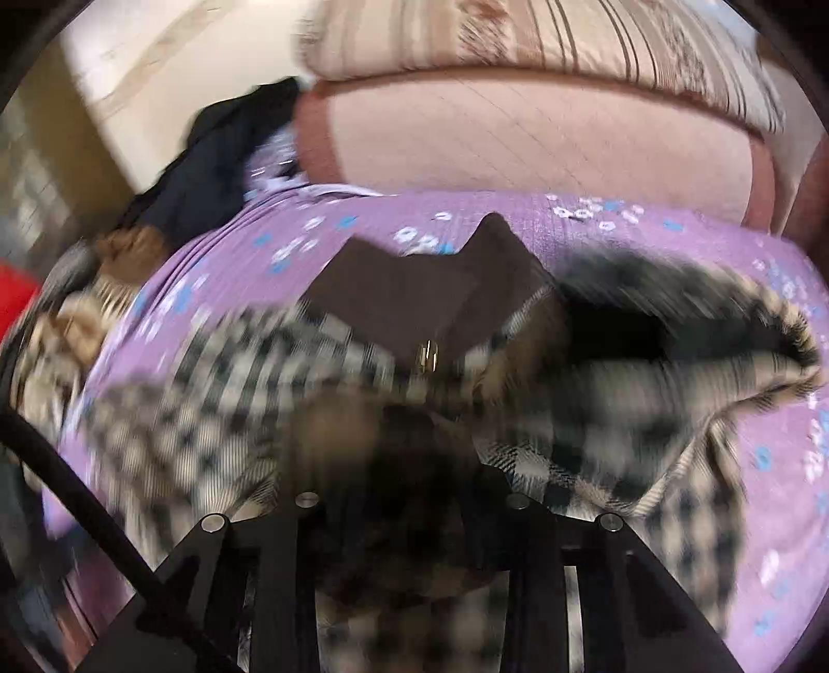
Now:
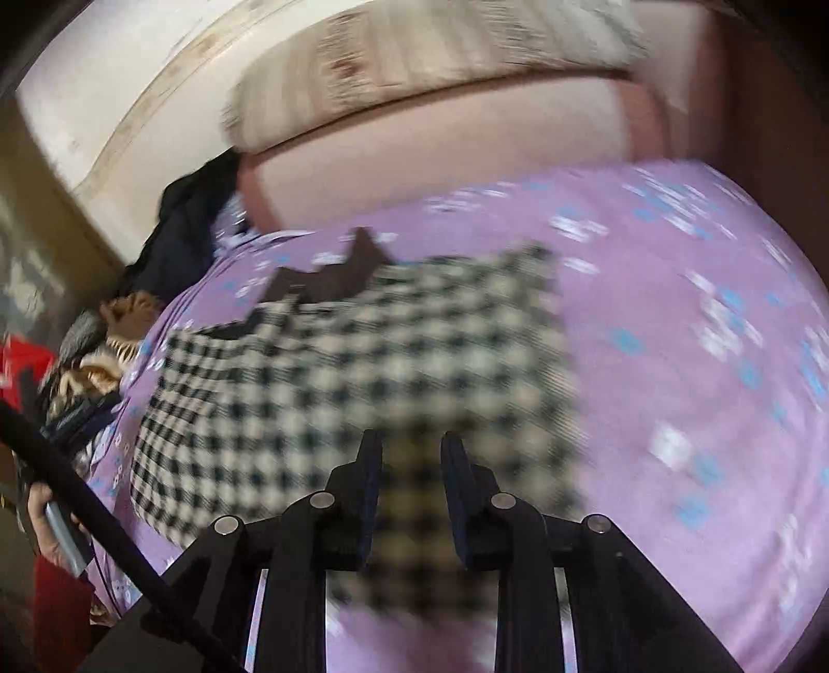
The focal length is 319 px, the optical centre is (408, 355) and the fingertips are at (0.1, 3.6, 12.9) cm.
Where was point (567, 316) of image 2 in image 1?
[729, 417]
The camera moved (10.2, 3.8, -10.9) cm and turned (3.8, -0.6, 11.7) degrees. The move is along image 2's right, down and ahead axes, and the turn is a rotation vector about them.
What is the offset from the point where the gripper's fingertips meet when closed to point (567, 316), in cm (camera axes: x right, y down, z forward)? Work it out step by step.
Match in image 1: (729, 417)
Lens distortion: too large to triangulate
Estimated depth ~ 25.1 cm
Right of the camera ~ 13.8 cm
Down from the camera ~ -3.4 cm
Offset = (right, down, depth) - fingertips = (13.8, -3.4, 25.1) - (0.1, 3.6, 12.9) = (13.7, -7.0, 12.2) cm
Would closing now pinch that exact spot? no
